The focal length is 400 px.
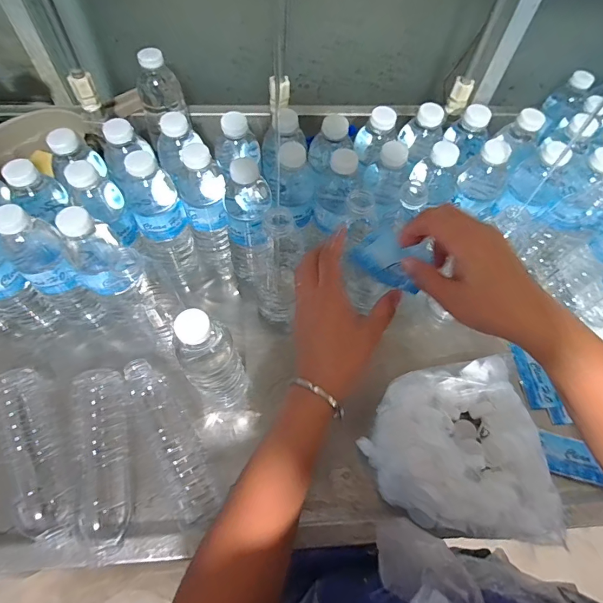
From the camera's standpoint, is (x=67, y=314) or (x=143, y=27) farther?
(x=143, y=27)

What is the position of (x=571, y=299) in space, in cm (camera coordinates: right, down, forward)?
(40.3, -0.4, 59.7)

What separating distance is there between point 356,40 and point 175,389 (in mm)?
600

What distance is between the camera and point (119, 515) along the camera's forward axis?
453 mm

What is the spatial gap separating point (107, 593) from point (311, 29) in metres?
1.109

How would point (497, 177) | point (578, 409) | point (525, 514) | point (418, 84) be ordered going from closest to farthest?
point (578, 409), point (525, 514), point (497, 177), point (418, 84)

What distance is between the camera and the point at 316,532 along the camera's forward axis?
0.463m

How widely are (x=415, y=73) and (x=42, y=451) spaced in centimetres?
79.4

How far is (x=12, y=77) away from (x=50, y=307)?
1.516 ft

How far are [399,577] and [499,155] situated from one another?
442 millimetres

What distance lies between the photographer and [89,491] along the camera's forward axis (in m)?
0.457

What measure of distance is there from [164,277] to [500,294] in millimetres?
455

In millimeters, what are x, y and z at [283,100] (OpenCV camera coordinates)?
(-23, -268, 533)

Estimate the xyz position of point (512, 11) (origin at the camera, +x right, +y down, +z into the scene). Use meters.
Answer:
(0.307, -0.421, 0.580)

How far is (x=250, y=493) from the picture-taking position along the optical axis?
32.1cm

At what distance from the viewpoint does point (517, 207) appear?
1.760 ft

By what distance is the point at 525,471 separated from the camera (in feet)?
1.487

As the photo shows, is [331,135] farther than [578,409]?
Yes

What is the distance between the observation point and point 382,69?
2.237ft

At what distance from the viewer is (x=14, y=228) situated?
401mm

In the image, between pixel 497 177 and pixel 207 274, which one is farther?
pixel 207 274

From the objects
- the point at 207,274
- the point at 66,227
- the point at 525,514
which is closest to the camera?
the point at 66,227

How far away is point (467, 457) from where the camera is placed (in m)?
0.467
